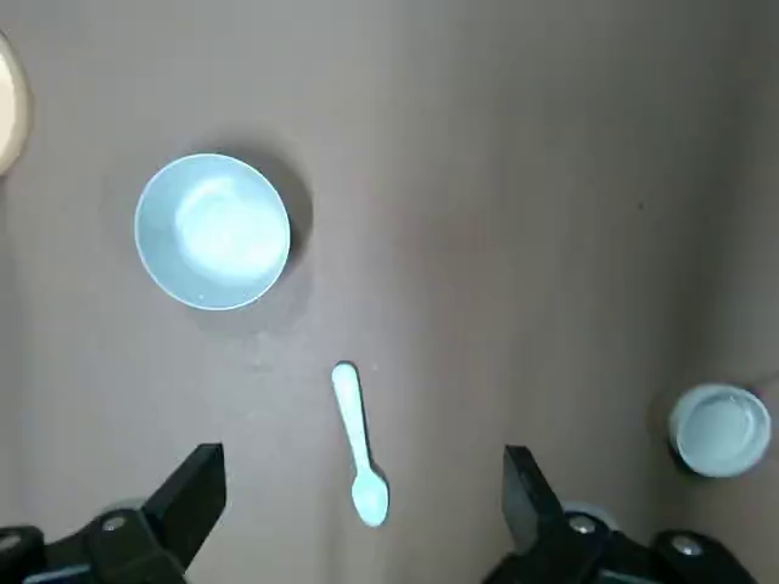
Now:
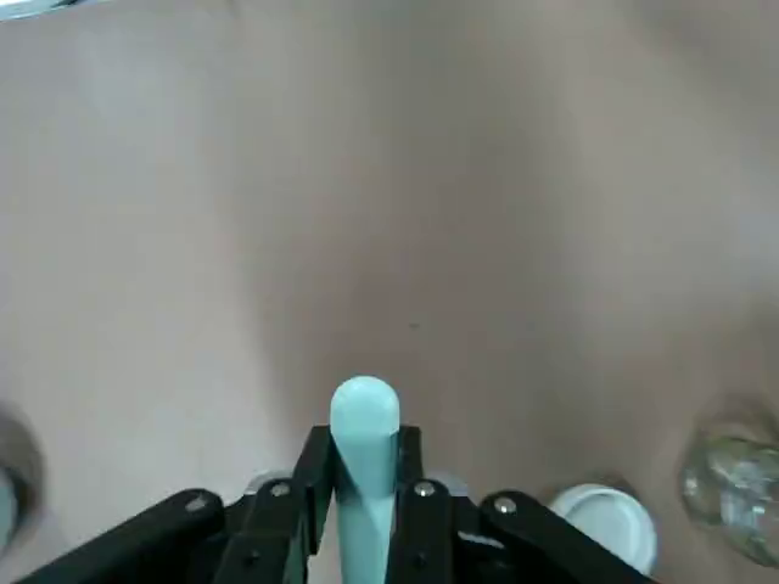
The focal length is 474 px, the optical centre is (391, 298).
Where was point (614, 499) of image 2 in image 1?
[743, 402]
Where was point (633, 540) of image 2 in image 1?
[744, 442]
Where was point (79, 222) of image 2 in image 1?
[392, 19]
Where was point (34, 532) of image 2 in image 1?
[291, 270]
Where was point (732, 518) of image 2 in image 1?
out of view
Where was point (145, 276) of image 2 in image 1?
[432, 87]
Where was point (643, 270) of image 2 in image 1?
out of view
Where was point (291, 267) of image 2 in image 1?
[556, 118]
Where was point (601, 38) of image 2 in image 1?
out of view
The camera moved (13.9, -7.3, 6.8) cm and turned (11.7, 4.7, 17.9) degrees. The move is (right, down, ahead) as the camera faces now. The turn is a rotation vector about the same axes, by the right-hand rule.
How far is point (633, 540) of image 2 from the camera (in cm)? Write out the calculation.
Same point in image 1: (744, 442)
Lens distortion: small
With the camera's turn undone = (744, 442) rotated by (-11.7, -4.7, -17.9) degrees = (747, 428)
Shift in x = 747 - 633 = 114 px
Pixels from centre = 747 - 391 = 356 px
Depth = (focal length * move right - pixels from centre * move ahead) / shift = (474 * 13.9 - 356 * 6.8) / 114 = (6588.6 - 2420.8) / 114 = 4167.8 / 114 = 36.6 cm
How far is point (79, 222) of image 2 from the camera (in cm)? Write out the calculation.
Same point in image 1: (392, 19)
Lens distortion: small
With the camera's turn undone = (392, 19) rotated by (-11.7, -4.7, -17.9) degrees = (290, 151)
Shift in x = 290 - 79 = 211 px
Pixels from centre = 290 - 391 = -101 px
Depth = (focal length * move right - pixels from centre * move ahead) / shift = (474 * 13.9 - (-101) * 6.8) / 211 = (6588.6 - (-686.8)) / 211 = 7275.4 / 211 = 34.5 cm
